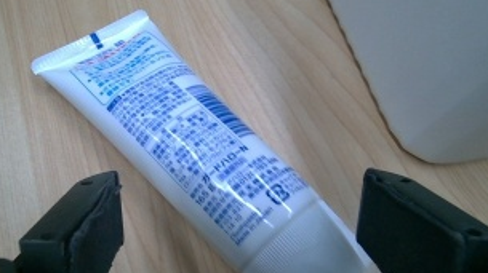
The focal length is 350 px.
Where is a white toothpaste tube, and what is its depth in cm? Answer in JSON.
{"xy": [260, 214], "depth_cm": 10.8}
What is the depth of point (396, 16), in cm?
14.8
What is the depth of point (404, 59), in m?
0.147
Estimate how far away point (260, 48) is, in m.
0.183
